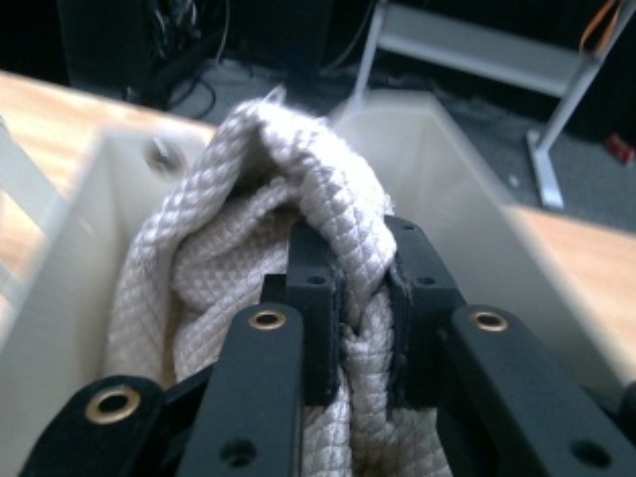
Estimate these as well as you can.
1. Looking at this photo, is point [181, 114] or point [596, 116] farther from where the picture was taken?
point [596, 116]
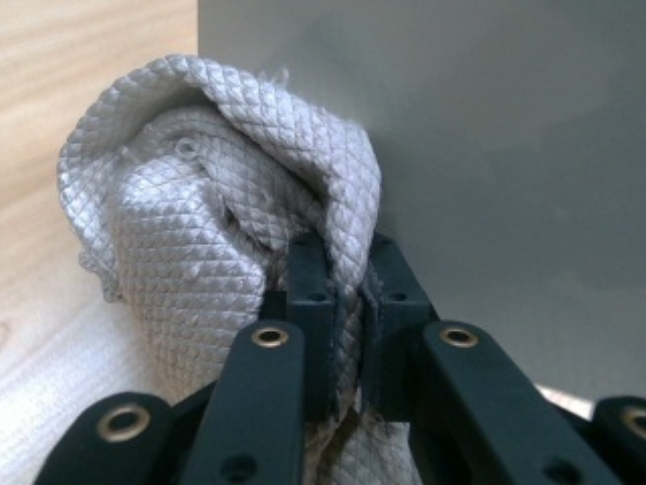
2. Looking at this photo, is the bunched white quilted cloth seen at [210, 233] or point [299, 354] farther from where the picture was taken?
bunched white quilted cloth seen at [210, 233]
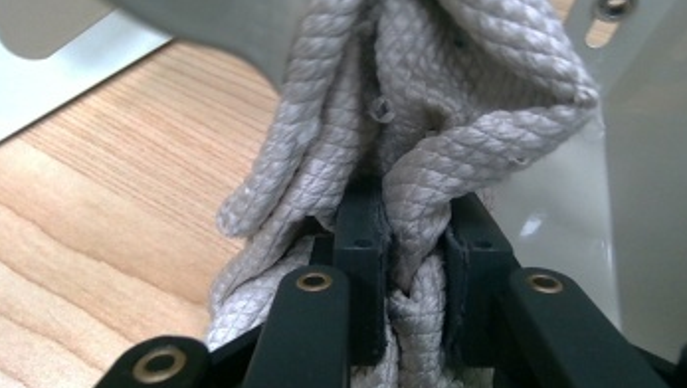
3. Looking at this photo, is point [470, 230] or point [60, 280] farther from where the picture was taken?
point [60, 280]
